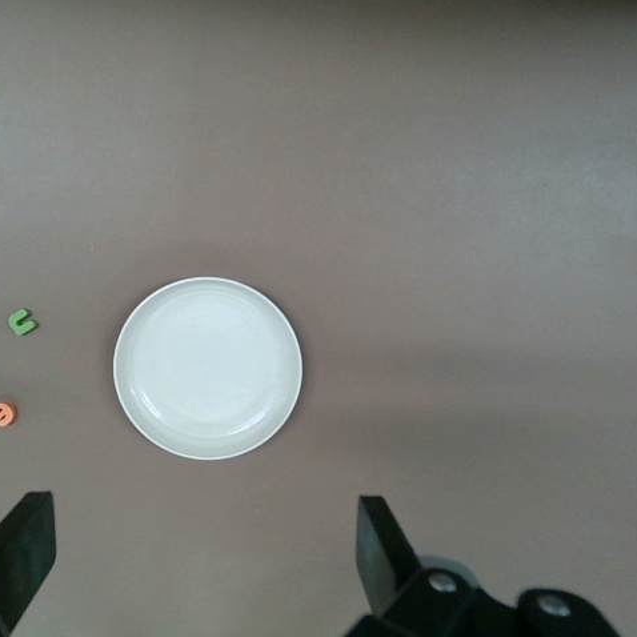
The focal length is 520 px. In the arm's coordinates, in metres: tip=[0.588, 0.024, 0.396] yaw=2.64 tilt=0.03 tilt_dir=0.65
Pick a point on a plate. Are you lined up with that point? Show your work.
Plate: at (207, 356)
Going straight down, the gripper lands at: (234, 323)
Error right in the image ≈ -0.030 m
Error up in the image ≈ -0.036 m
Image right, in the arm's axes = (cos(yaw), sin(yaw)) = (cos(2.64), sin(2.64)) = (-0.877, 0.481)
Image up, in the arm's axes = (-sin(yaw), cos(yaw)) = (-0.481, -0.877)
Move = error right × image right + error up × image up = -0.030 × (-0.877, 0.481) + (-0.036) × (-0.481, -0.877) = (0.044, 0.017) m
New position = tip + move = (0.588, 0.024) + (0.044, 0.017) = (0.632, 0.041) m
Length of the move = √(0.044² + 0.017²) = 0.047 m
Lined up (within 0.02 m)? 0.047 ≥ 0.02, so no
